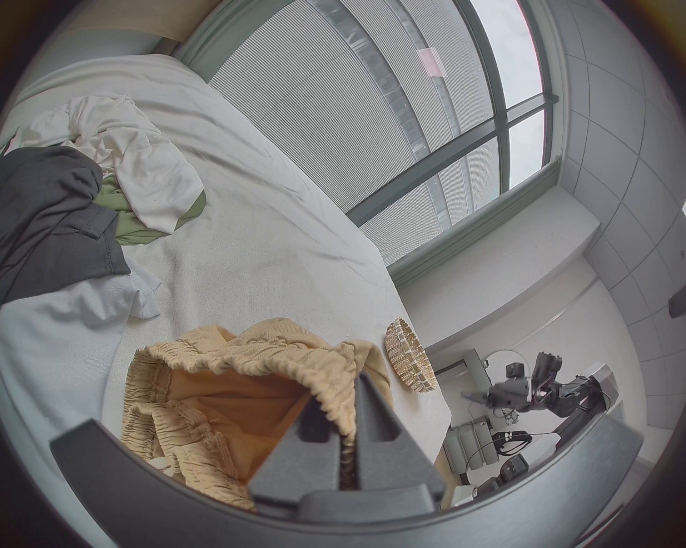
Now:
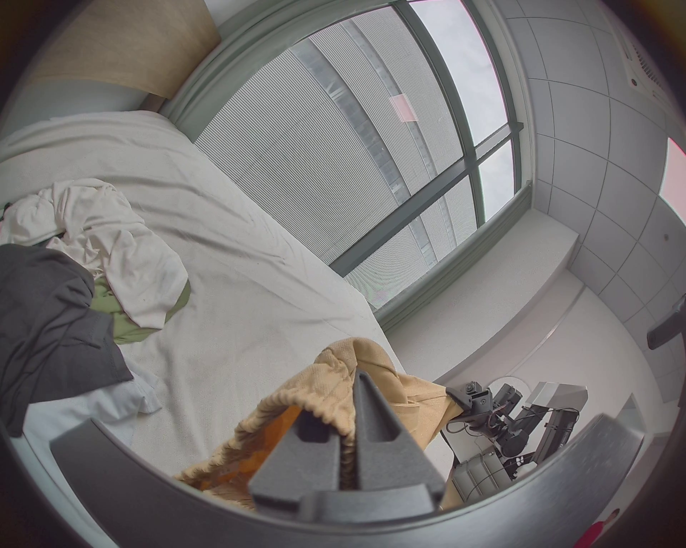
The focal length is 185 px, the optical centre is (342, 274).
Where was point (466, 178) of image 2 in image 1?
[494, 139]
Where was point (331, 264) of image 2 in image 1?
[346, 213]
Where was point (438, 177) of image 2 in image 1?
[463, 135]
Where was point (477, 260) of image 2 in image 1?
[496, 228]
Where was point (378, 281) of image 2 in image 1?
[393, 235]
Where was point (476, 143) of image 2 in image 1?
[508, 106]
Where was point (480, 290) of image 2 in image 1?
[495, 259]
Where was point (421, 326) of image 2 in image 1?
[432, 287]
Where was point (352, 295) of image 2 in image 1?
[366, 244]
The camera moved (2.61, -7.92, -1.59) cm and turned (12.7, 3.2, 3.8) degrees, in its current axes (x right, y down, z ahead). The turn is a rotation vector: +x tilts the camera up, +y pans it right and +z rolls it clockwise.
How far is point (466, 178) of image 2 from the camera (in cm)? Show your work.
Same point in image 1: (494, 139)
Lens distortion: too large to triangulate
Depth: about 139.9 cm
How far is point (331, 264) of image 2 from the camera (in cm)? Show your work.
Same point in image 1: (346, 213)
Lens distortion: small
Without the rotation = (346, 213) rotated by (-12.7, -3.2, -3.8) degrees = (333, 256)
Parallax in y = 256 - 264 = -8 px, too small to triangulate
Depth: about 158.6 cm
